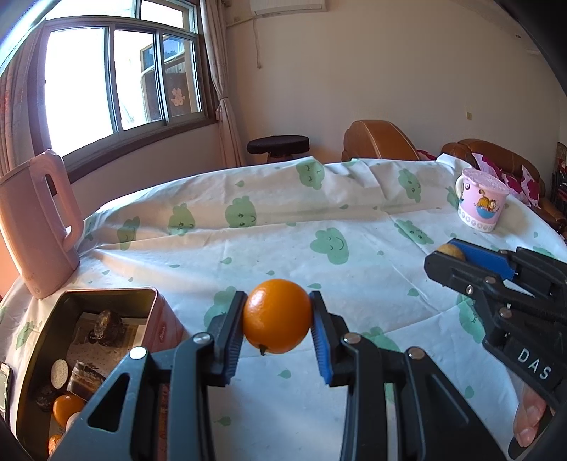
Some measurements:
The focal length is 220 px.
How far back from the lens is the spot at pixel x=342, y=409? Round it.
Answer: 4 inches
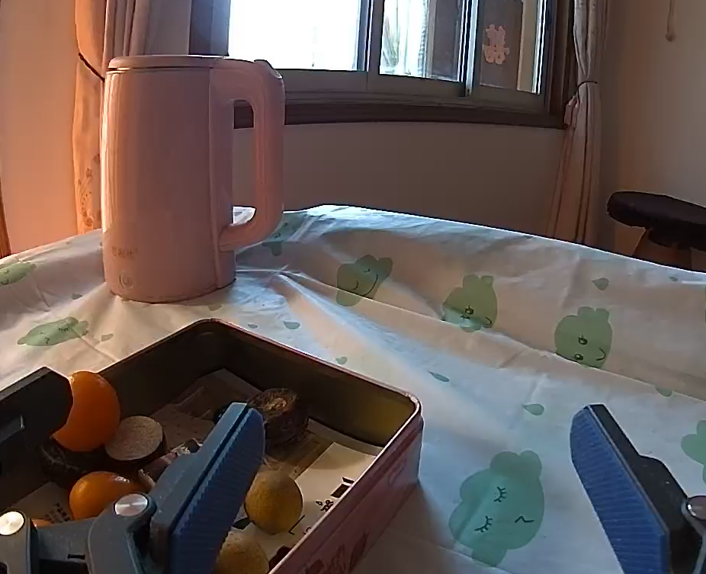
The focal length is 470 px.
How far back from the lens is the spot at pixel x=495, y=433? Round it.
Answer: 10 inches
